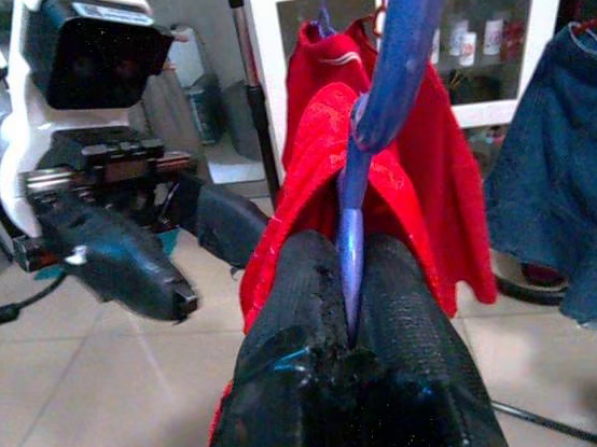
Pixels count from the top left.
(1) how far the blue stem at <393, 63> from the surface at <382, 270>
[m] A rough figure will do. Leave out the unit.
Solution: 0.03
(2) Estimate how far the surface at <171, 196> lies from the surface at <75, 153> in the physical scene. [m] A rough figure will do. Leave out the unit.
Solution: 0.05
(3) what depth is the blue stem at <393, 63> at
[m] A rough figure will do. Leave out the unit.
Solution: 0.06
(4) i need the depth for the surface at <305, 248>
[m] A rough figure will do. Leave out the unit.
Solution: 0.08
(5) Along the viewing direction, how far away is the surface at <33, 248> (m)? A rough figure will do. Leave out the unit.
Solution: 0.16
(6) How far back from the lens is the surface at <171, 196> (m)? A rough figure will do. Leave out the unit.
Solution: 0.20
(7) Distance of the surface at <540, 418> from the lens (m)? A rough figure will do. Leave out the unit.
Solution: 0.86
